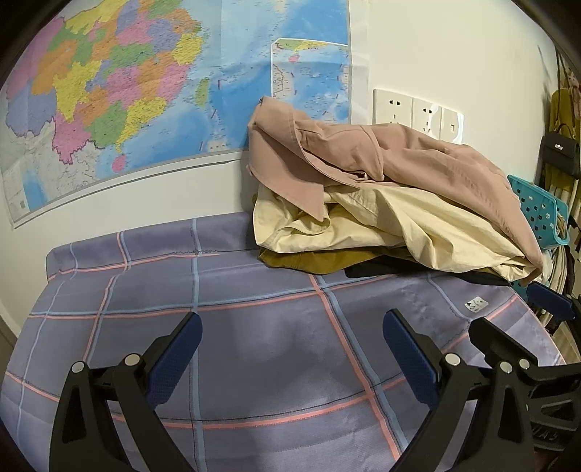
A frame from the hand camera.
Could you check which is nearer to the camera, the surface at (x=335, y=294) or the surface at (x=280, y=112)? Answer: The surface at (x=280, y=112)
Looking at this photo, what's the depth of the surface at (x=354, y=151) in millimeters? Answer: ~241 mm
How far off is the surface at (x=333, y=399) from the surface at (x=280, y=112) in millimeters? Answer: ~301 mm
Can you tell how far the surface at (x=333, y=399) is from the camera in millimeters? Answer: ~170 mm
